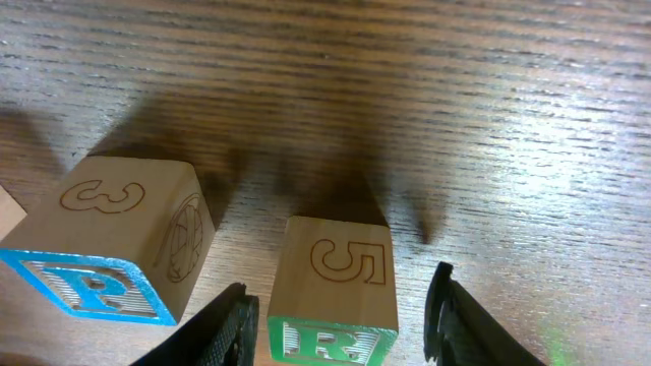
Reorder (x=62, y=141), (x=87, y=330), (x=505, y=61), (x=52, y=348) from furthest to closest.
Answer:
(x=52, y=348), (x=87, y=330), (x=62, y=141), (x=505, y=61)

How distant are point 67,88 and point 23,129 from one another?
0.072 ft

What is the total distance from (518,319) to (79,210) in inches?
5.75

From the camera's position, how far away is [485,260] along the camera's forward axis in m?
0.102

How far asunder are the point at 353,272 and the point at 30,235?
0.230 feet

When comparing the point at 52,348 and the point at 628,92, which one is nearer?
the point at 628,92

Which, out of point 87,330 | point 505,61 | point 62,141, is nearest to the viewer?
point 505,61

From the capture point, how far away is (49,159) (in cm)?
8.9

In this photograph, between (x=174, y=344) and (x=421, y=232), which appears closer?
(x=174, y=344)

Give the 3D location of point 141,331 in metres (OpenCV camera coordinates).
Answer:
(-0.093, 0.077, 0.168)

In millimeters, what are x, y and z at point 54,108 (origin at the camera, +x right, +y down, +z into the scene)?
(-63, -17, 77)

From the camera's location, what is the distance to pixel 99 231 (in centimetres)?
6.8

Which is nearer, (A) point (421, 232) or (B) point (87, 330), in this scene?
(A) point (421, 232)

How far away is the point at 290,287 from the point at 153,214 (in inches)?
1.38

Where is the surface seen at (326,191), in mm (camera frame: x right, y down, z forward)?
(1, 3, 88)

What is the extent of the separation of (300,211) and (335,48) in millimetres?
47

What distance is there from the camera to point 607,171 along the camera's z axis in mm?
75

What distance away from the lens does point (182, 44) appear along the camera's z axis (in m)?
0.064

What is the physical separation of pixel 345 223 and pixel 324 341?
3.1cm

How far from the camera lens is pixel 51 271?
69 millimetres

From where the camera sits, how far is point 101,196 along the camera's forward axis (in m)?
0.075

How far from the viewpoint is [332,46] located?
6.2 cm

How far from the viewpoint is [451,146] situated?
0.245 feet
